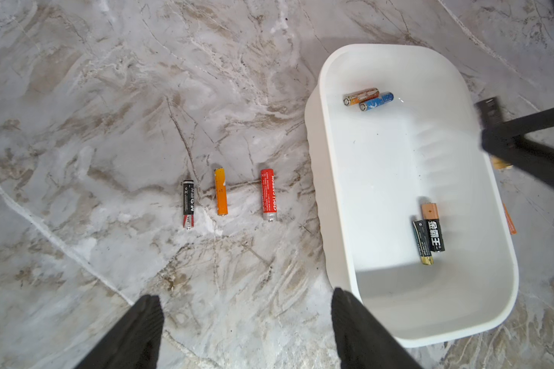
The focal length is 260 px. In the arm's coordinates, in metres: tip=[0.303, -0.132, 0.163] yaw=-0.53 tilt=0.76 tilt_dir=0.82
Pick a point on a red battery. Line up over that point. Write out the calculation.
Red battery: at (268, 194)
Going straight down, the gripper lands at: (215, 263)
Gap right in the image ≈ 0.048 m
Gap up in the image ≈ 0.060 m
Image right, in the arm's axes = (cos(yaw), sin(yaw)) = (cos(-0.53), sin(-0.53)) = (0.863, -0.506)
Image up, in the arm's axes = (-sin(yaw), cos(yaw)) = (0.506, 0.863)
Move = gap right · image right + gap up · image up = 0.048 · (0.863, -0.506) + 0.060 · (0.506, 0.863) = (0.072, 0.027) m
New position = tip + move = (0.303, -0.132) + (0.072, 0.027) = (0.375, -0.105) m
Length of the move = √(0.072² + 0.027²) = 0.077 m
Lined up to begin with (within 0.02 m)? 0.077 ≥ 0.02, so no
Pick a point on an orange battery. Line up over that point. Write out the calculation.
Orange battery: at (221, 192)
Going straight down, the gripper lands at: (215, 263)
Gap right in the image ≈ 0.004 m
Gap up in the image ≈ 0.061 m
Image right, in the arm's axes = (cos(yaw), sin(yaw)) = (cos(-0.53), sin(-0.53)) = (0.863, -0.506)
Image up, in the arm's axes = (-sin(yaw), cos(yaw)) = (0.506, 0.863)
Move = gap right · image right + gap up · image up = 0.004 · (0.863, -0.506) + 0.061 · (0.506, 0.863) = (0.034, 0.051) m
New position = tip + move = (0.303, -0.132) + (0.034, 0.051) = (0.337, -0.081) m
Length of the move = √(0.034² + 0.051²) = 0.061 m
Lined up to begin with (within 0.02 m)? 0.061 ≥ 0.02, so no
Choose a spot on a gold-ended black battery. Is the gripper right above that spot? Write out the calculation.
Gold-ended black battery: at (421, 240)
Going straight down, the gripper lands at: (215, 263)
Gap right in the image ≈ 0.220 m
Gap up in the image ≈ 0.018 m
Image right, in the arm's axes = (cos(yaw), sin(yaw)) = (cos(-0.53), sin(-0.53)) = (0.863, -0.506)
Image up, in the arm's axes = (-sin(yaw), cos(yaw)) = (0.506, 0.863)
Move = gap right · image right + gap up · image up = 0.220 · (0.863, -0.506) + 0.018 · (0.506, 0.863) = (0.199, -0.096) m
New position = tip + move = (0.303, -0.132) + (0.199, -0.096) = (0.502, -0.228) m
Length of the move = √(0.199² + (-0.096)²) = 0.221 m
Lined up (within 0.02 m)? 0.221 ≥ 0.02, so no
